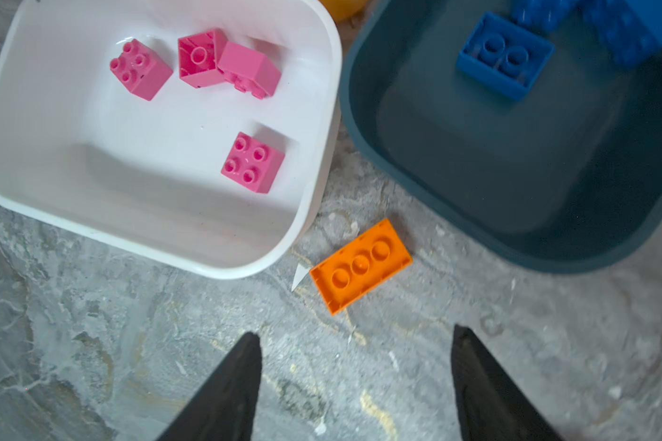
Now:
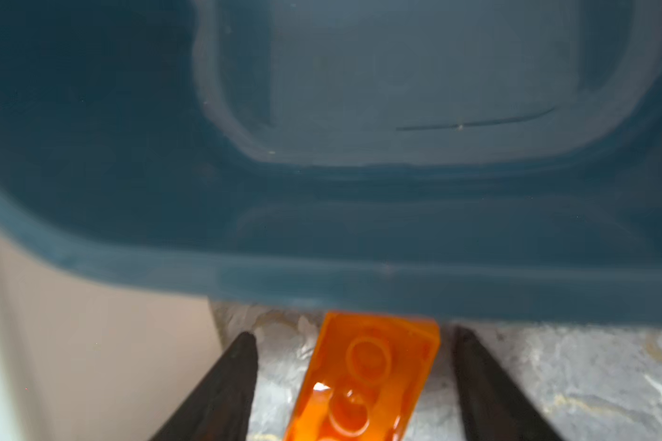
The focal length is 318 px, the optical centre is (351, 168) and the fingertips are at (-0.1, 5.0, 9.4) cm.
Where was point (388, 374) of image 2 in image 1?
[385, 260]
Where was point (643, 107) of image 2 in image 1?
[531, 233]
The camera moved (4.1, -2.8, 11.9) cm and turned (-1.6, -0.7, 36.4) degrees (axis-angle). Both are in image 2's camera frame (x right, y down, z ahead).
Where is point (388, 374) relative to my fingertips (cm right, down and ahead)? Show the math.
In image 1: (385, 260)
Lens distortion: small
With the camera's turn undone = (385, 260) rotated by (1.6, 0.7, -36.4) degrees = (434, 212)
Disparity in y = 212 - 374 = -162 px
Pixels from centre = 212 - 168 = 44 px
Depth = (focal length * move down - pixels from centre * move ahead) / disparity = (318 * (-2.8) - 44 * 11.9) / (-162) = (-890.4 - 523.6) / (-162) = -1414 / (-162) = 8.7 cm
Right of the camera: about 1.0 cm
Down from the camera: about 5.3 cm
Offset = (right, down, depth) - fingertips = (1.0, 5.3, 8.7) - (-0.1, 5.0, 9.4) = (1.1, 0.3, -0.7) cm
Between the fingers? yes
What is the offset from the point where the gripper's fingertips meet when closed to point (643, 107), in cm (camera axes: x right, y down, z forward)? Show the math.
In image 1: (531, 233)
Lens distortion: small
With the camera's turn undone = (531, 233) rotated by (1.6, 0.7, -36.4) degrees = (537, 104)
Disparity in x = 537 - 643 = -106 px
Pixels from centre = 537 - 351 = 186 px
Depth = (focal length * move right - pixels from centre * move ahead) / disparity = (318 * 4.1 - 186 * 11.9) / (-106) = (1303.8 - 2213.4) / (-106) = -909.6 / (-106) = 8.6 cm
Right of the camera = (x - centre x) * depth / focal length = (643 - 351) * 8.6 / 318 = 7.9 cm
Down from the camera = (y - centre y) * depth / focal length = (107 - 168) * 8.6 / 318 = -1.6 cm
Offset = (right, down, depth) - fingertips = (7.9, -1.6, 8.6) - (-0.1, 5.0, 9.4) = (8.0, -6.6, -0.8) cm
Between the fingers? no
